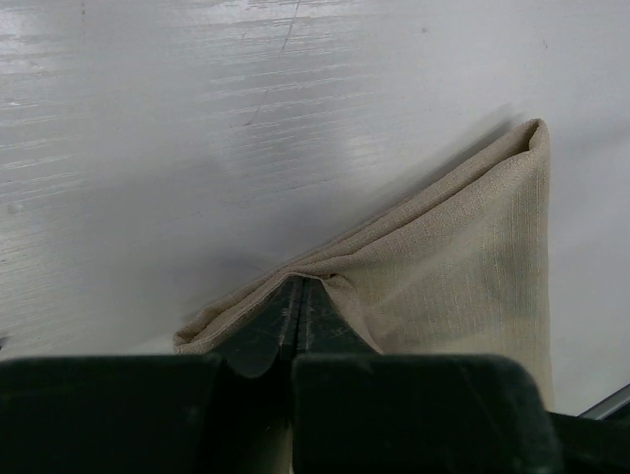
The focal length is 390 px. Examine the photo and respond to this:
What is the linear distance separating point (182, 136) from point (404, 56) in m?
0.079

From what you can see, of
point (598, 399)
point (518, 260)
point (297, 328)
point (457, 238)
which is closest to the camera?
point (297, 328)

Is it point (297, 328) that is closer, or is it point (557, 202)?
point (297, 328)

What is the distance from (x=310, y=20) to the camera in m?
0.115

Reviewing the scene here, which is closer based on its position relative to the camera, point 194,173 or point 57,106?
point 57,106

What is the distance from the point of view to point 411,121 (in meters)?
0.146

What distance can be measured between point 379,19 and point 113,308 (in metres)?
0.127

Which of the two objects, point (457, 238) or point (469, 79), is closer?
point (469, 79)

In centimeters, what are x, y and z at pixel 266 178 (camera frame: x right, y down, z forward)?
(-1.6, -1.9, 13.1)

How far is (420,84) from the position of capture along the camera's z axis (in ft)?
0.461

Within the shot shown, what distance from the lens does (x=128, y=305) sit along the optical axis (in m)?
0.130

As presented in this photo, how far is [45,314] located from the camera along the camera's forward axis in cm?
11.9

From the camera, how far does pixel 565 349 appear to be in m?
0.300

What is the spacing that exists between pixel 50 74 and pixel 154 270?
0.061 meters

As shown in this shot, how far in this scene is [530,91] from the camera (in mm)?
165

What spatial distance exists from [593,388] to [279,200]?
0.400 metres

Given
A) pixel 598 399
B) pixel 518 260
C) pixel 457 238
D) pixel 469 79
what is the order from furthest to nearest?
pixel 598 399 → pixel 518 260 → pixel 457 238 → pixel 469 79

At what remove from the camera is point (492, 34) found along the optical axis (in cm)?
14.4

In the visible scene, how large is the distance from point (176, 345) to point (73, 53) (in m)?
0.097

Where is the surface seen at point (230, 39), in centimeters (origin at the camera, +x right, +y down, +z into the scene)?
(-2.3, -5.5, 10.8)

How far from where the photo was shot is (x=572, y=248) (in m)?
0.237

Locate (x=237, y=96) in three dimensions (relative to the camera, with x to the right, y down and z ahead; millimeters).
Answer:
(-23, -41, 116)

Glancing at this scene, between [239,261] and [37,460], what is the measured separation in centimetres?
11.2
